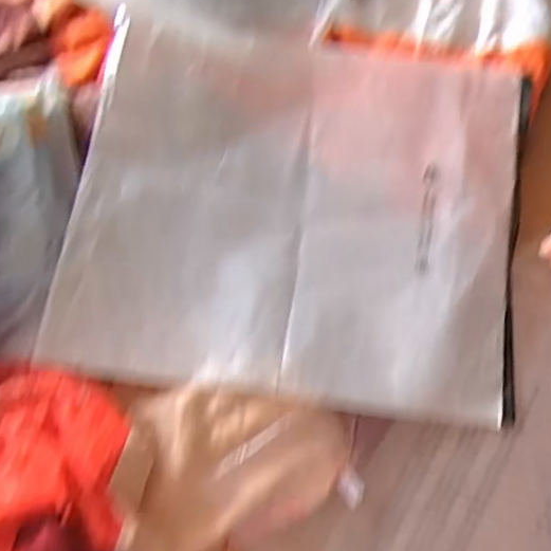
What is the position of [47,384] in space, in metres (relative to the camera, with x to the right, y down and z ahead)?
(-0.191, 0.091, 0.551)

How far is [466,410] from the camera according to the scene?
523 mm

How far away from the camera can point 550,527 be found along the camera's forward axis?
48.3cm

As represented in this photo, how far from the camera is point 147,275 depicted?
57.6 centimetres

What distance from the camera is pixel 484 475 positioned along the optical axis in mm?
510

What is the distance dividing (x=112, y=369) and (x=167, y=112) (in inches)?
9.97

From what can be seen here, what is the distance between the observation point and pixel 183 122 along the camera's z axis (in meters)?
0.625

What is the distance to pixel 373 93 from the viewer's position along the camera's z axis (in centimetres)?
62.1

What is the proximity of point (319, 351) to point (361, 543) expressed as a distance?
15.8 cm

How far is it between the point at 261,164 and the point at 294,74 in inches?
3.99

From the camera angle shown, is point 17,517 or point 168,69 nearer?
point 17,517

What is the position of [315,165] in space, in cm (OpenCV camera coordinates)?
(4.0, -10.8, 61.0)

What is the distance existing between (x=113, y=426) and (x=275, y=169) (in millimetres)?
273

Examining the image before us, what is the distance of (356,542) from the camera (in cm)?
51.1

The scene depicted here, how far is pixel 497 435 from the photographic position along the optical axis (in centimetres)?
51.5

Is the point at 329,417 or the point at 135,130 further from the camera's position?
the point at 135,130

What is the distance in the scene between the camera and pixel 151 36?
61.9 cm

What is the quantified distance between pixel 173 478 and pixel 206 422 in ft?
0.167

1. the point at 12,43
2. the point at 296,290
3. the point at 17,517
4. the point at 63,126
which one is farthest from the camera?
the point at 12,43

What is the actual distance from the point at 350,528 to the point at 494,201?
31.2cm

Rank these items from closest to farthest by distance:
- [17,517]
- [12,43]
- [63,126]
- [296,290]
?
[17,517]
[296,290]
[63,126]
[12,43]

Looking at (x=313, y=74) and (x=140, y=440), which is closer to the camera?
(x=140, y=440)

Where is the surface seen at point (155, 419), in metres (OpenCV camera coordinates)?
(-0.100, 0.122, 0.546)
